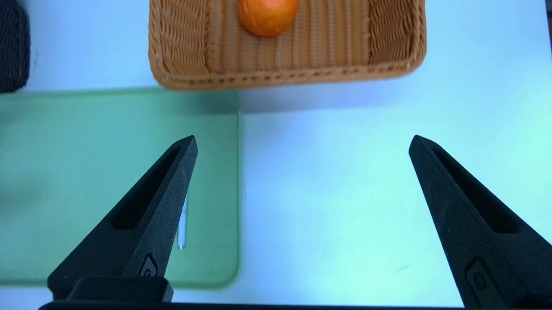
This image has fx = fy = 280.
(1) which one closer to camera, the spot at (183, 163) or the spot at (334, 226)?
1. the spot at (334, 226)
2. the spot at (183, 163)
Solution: 2
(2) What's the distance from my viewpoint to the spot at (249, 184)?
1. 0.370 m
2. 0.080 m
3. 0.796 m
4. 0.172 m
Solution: 1
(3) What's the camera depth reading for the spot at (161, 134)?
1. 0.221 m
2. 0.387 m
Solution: 2
